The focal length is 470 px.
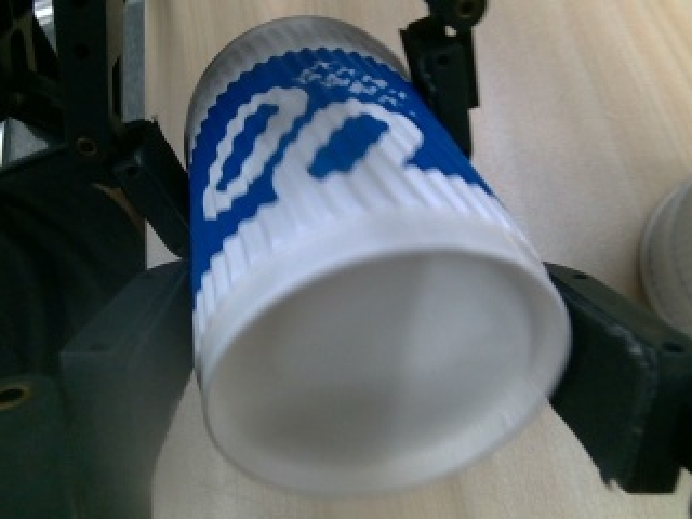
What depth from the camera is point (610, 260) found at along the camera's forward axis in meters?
0.168

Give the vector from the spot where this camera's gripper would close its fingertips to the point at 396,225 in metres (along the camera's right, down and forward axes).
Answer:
(0.005, -0.010, -0.055)

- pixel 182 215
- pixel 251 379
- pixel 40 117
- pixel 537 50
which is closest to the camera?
pixel 251 379

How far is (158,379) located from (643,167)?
0.180m

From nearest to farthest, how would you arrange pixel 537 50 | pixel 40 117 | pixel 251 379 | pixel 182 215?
pixel 251 379 → pixel 40 117 → pixel 182 215 → pixel 537 50

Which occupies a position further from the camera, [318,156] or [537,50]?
[537,50]

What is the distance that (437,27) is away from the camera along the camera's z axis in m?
0.106

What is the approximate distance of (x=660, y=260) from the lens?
0.153m

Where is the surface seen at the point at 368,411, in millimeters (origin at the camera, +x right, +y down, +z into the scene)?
(4, 25, 76)

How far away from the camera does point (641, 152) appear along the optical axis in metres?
0.178

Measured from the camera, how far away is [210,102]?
3.48 inches

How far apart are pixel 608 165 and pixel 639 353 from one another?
0.437 feet

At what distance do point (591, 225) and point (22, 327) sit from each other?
26.6 centimetres

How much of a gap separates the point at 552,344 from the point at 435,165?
33 mm

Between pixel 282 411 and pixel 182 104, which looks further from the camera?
pixel 182 104

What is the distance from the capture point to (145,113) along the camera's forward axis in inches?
8.39

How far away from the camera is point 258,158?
7.0cm

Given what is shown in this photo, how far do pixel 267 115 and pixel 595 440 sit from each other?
0.074 meters

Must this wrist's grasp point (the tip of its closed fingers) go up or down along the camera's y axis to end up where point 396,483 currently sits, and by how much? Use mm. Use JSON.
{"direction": "down", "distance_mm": 34}

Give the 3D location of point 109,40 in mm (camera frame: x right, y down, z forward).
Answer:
(-49, -45, 93)

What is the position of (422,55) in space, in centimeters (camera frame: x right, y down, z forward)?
(1.7, -4.5, 10.5)

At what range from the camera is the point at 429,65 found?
10.6cm

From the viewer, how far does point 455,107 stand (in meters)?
0.109

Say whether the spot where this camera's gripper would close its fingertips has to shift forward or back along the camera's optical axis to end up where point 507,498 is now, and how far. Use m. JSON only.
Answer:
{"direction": "forward", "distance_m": 0.037}

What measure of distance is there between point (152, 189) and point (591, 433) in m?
0.106

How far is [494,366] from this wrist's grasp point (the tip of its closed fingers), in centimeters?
4.4
